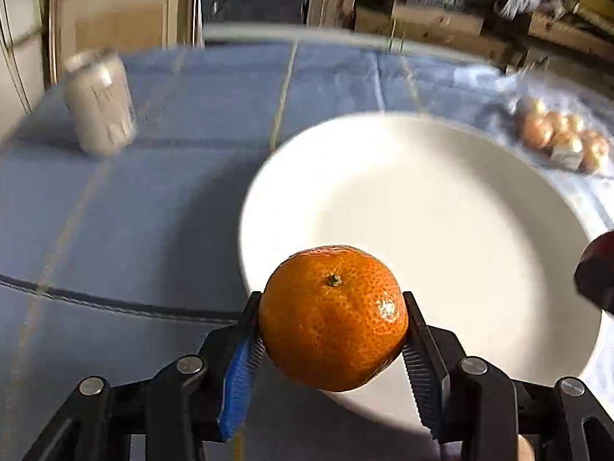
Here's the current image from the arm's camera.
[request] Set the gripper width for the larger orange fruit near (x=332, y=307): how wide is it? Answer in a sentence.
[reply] My estimate is 4.3 centimeters.
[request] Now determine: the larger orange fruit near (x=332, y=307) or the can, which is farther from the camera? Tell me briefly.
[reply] Looks like the can.
